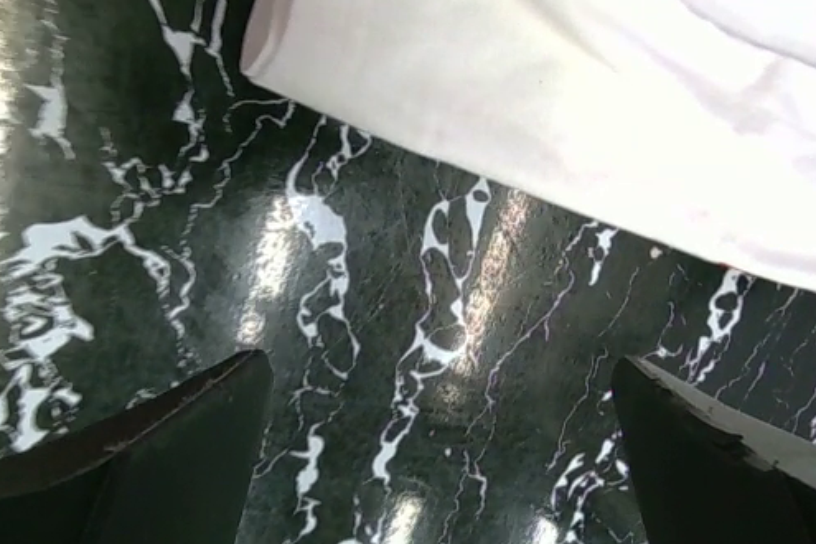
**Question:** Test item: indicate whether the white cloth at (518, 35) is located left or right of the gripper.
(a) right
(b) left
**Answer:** a

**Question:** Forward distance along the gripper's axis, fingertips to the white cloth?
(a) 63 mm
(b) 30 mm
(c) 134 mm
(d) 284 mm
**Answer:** c

